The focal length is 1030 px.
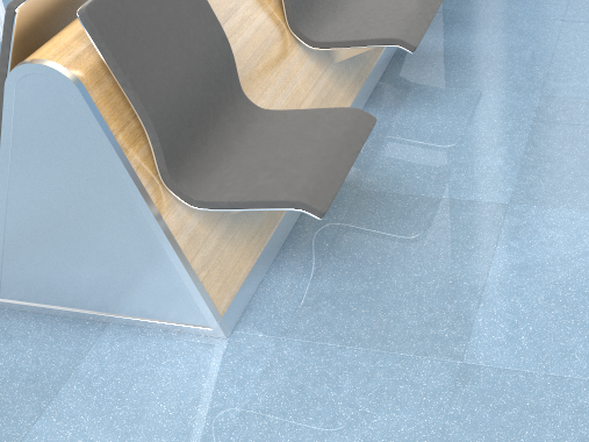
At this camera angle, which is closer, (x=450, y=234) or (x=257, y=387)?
(x=257, y=387)

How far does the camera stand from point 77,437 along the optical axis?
2.57 meters

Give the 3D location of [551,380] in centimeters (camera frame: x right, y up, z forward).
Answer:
(64, -40, 253)

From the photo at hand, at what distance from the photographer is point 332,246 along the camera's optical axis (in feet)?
10.2

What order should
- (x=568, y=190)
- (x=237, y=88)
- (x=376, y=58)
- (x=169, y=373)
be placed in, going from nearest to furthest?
(x=169, y=373), (x=237, y=88), (x=568, y=190), (x=376, y=58)

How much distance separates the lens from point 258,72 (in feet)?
10.5

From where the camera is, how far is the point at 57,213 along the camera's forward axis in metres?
2.75

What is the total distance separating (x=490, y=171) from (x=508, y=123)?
32cm

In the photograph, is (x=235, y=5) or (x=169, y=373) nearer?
(x=169, y=373)

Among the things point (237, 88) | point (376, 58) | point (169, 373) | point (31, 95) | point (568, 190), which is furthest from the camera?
point (376, 58)

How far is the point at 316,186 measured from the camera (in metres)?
2.62

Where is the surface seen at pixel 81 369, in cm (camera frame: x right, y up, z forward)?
(-55, -38, 278)

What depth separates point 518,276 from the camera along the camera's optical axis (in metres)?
2.88

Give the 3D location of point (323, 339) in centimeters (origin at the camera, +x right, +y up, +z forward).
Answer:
(8, -31, 276)

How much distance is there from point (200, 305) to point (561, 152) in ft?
4.52

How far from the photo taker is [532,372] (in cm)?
256

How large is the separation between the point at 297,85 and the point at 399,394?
4.10ft

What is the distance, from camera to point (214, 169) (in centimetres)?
279

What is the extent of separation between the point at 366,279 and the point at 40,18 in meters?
1.12

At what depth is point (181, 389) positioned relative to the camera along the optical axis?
8.75ft

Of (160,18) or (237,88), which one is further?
(237,88)

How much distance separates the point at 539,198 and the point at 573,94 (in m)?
0.71

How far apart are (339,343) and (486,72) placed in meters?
1.62
